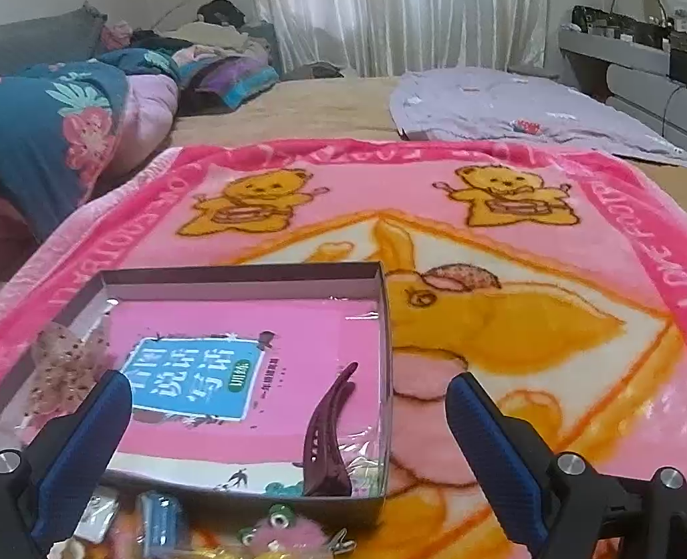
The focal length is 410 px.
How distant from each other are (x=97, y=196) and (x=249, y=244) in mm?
392

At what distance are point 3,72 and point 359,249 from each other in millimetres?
1607

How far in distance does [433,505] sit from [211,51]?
2146mm

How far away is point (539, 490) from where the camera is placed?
0.224 feet

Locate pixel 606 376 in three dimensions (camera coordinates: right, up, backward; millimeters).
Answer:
(214, -77, -274)

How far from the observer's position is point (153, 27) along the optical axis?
6.911 feet

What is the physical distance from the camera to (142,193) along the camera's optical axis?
613 millimetres

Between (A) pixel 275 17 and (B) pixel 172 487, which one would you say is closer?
(B) pixel 172 487

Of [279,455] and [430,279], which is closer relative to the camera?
[279,455]

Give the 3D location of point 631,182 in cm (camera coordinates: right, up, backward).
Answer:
(49.5, 15.4, -55.5)

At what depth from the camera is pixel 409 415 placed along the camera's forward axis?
0.28 meters

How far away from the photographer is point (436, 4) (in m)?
2.15

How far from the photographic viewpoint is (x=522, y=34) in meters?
2.21

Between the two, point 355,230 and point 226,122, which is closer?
point 355,230

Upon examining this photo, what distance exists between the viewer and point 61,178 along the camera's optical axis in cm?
49.8

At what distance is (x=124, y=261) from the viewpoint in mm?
472

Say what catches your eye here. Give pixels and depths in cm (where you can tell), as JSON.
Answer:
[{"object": "lilac cloth", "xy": [526, 114]}, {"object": "blue title panel", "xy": [212, 375], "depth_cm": 30.1}]

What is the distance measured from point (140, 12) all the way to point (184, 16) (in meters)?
0.31
